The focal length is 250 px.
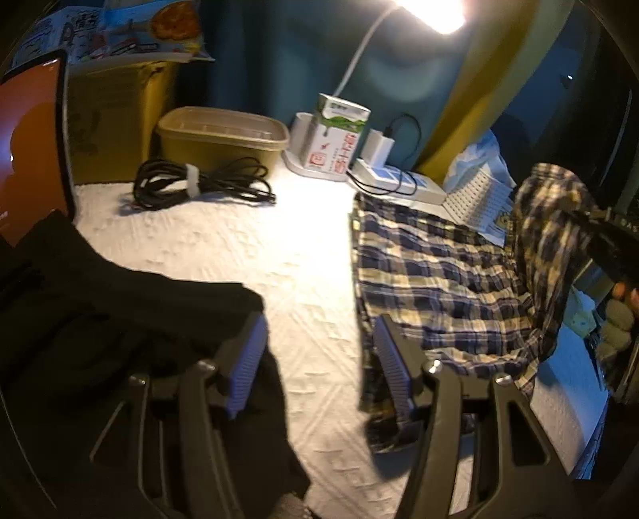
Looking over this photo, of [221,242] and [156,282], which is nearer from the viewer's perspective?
[156,282]

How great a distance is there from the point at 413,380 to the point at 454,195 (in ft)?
1.448

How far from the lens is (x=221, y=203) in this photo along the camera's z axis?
0.232 metres

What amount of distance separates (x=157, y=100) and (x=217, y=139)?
0.319 ft

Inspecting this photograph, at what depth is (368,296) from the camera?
0.639ft

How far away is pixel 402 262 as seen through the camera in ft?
0.776

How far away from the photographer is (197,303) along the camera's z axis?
0.129 metres

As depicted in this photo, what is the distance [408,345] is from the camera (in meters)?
0.087

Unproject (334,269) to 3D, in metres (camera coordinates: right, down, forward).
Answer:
(0.015, 0.009, 0.221)

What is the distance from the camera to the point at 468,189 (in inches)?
14.68

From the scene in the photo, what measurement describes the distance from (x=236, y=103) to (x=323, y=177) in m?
0.190

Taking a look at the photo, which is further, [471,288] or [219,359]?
[471,288]

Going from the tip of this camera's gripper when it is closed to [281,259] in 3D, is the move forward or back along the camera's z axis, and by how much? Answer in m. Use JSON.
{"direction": "forward", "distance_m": 0.078}

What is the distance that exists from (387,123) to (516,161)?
1.481 feet

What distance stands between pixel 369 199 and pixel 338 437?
248 millimetres

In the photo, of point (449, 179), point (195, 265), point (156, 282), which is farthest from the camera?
point (449, 179)

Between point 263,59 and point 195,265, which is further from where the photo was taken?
point 263,59

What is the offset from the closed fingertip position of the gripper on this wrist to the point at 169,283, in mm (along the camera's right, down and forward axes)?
(-95, -19, 4)

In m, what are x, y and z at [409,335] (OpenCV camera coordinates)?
(0.072, 0.060, 0.176)

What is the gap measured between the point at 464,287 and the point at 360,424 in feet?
0.617

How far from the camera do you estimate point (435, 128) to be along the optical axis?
0.366m

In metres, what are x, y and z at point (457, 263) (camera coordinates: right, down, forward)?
(0.169, 0.005, 0.264)

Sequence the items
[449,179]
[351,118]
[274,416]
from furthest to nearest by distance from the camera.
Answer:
1. [449,179]
2. [351,118]
3. [274,416]

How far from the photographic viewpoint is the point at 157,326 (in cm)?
10.5

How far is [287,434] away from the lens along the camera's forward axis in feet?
0.331

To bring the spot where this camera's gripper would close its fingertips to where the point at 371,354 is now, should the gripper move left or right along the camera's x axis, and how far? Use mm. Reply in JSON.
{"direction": "right", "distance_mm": 39}

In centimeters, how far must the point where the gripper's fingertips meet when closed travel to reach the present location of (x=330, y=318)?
5.4
